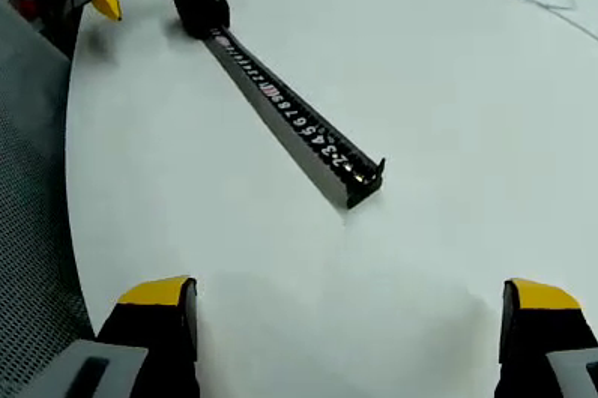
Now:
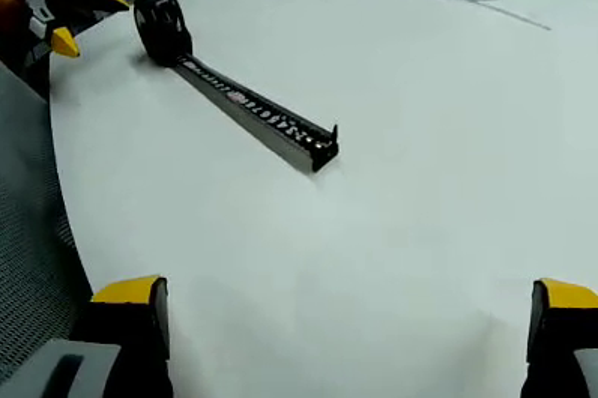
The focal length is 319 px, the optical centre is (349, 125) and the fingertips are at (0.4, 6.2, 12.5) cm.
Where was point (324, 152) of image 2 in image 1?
[364, 187]
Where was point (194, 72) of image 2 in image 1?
[226, 51]
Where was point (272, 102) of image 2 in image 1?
[310, 108]
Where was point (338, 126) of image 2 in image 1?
[386, 159]
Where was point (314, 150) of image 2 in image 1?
[353, 184]
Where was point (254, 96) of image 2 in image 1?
[290, 95]
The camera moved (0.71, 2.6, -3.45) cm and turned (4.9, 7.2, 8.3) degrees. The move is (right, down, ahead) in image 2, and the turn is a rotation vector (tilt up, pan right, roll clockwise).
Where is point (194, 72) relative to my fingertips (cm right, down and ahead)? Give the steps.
Match in image 1: (226, 51)
Lens distortion: noticeable, but triangulation still works here
Without the rotation = (226, 51) rotated by (-4.9, -7.2, -8.3) degrees = (172, 98)
Parallax in y = 98 - 72 = 26 px
Pixels from centre = 98 - 125 = -27 px
Depth = (focal length × move down - pixels from centre × move ahead) / parallax = (319 × 2.6 - (-27) × (-3.45)) / 26 = (829.4 - 93.15) / 26 = 736.25 / 26 = 28.3 cm
Right of the camera ≈ -15.1 cm
Down from the camera ≈ -5.1 cm
Offset = (right, down, depth) - fingertips = (-15.1, -5.1, 28.3) - (0.4, 6.2, 12.5) = (-15.5, -11.3, 15.8) cm
Between the fingers? no
